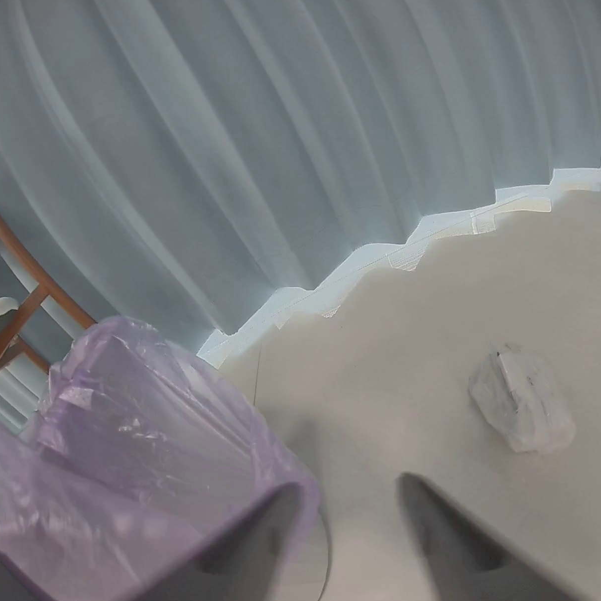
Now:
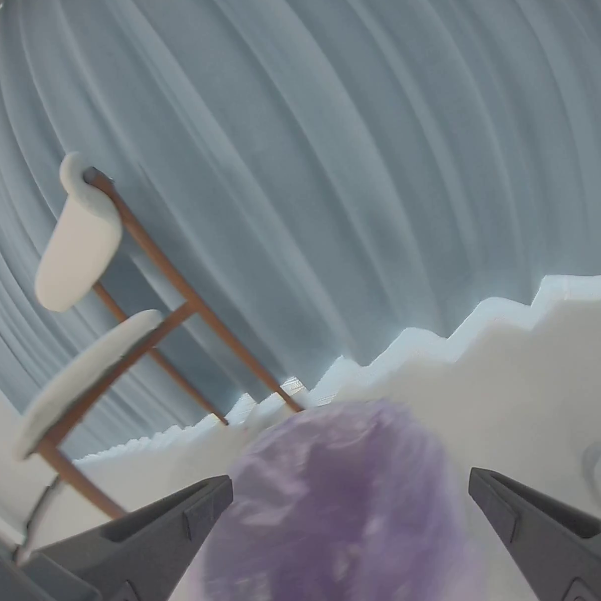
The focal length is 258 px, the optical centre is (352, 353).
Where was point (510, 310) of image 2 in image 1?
[387, 254]
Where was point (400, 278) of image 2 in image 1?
[258, 232]
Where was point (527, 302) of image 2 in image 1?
[401, 242]
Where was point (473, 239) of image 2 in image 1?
[331, 180]
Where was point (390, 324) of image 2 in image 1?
[254, 285]
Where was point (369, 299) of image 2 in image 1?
[224, 258]
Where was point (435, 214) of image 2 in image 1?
[279, 154]
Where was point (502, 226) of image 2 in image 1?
[359, 160]
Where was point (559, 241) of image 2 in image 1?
[431, 173]
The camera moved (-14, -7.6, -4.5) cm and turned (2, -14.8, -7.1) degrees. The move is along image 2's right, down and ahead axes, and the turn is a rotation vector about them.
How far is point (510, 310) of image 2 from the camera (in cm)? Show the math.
Match in image 1: (387, 254)
Lens distortion: too large to triangulate
Estimated depth: about 53.3 cm
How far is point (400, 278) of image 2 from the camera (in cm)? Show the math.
Match in image 1: (258, 232)
Lens distortion: too large to triangulate
Estimated depth: about 56.3 cm
